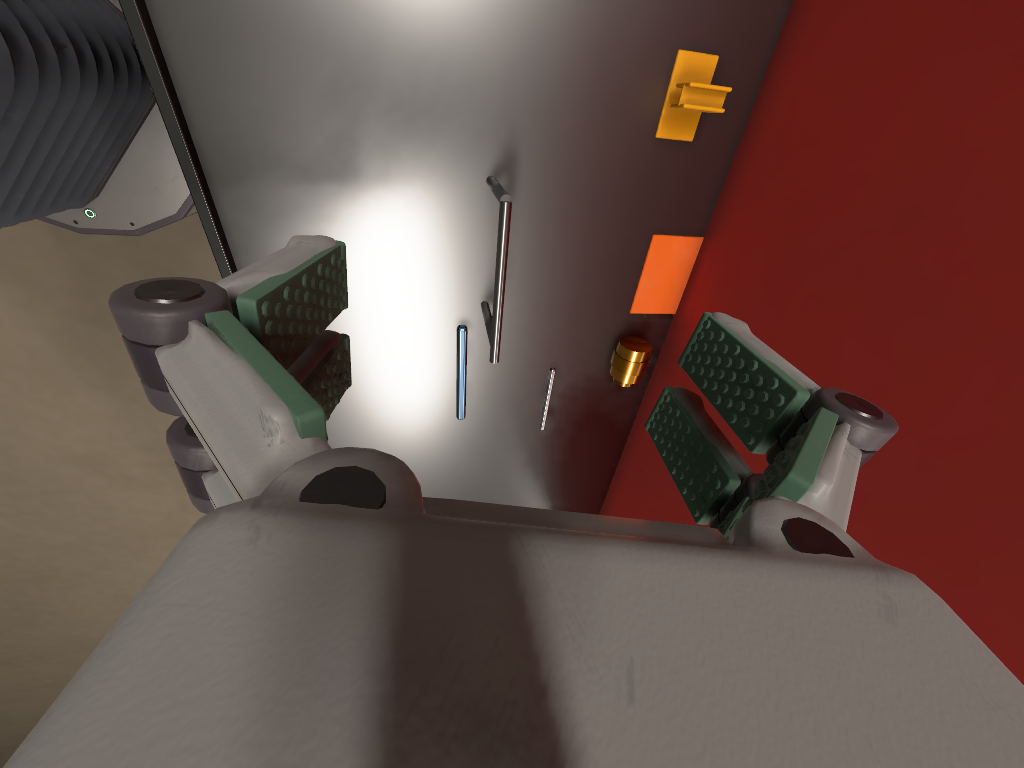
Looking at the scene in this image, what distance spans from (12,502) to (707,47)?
2794 mm

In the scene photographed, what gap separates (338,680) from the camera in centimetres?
2.5

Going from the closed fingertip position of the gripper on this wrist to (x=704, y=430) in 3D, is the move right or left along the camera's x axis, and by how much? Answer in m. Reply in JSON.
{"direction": "right", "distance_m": 0.058}

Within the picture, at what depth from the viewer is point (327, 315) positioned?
102mm

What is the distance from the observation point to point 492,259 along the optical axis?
0.506 m

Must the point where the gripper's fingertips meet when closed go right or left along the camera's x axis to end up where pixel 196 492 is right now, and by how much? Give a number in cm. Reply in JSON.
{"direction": "left", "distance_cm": 7.1}

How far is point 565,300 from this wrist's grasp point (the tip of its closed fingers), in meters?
0.453

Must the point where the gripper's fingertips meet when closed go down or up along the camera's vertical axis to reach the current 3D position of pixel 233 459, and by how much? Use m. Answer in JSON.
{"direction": "down", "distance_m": 0.022}

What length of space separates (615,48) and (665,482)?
0.601 m

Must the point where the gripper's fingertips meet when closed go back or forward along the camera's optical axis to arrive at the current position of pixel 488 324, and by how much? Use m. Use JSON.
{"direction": "forward", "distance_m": 0.354}

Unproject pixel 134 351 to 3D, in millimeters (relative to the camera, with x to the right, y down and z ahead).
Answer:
(-63, -5, 62)

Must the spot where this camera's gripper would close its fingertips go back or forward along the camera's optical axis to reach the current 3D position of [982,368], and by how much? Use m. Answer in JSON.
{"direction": "forward", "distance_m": 0.135}

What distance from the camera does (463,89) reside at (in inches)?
15.51

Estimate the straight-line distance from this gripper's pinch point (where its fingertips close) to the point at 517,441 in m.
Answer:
0.607

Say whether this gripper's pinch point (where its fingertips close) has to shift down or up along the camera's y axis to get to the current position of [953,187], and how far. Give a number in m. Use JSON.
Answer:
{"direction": "up", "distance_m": 0.133}

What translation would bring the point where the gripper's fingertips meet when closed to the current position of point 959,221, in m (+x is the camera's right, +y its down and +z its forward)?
(0.325, -0.107, 0.145)

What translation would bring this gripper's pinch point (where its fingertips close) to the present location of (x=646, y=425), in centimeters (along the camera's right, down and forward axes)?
(5.0, 2.8, 1.8)

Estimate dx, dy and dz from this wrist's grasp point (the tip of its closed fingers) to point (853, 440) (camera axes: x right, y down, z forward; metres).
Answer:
(0.070, 0.024, -0.049)

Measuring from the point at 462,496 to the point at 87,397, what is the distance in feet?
5.231

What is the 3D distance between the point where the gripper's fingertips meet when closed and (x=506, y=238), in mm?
275
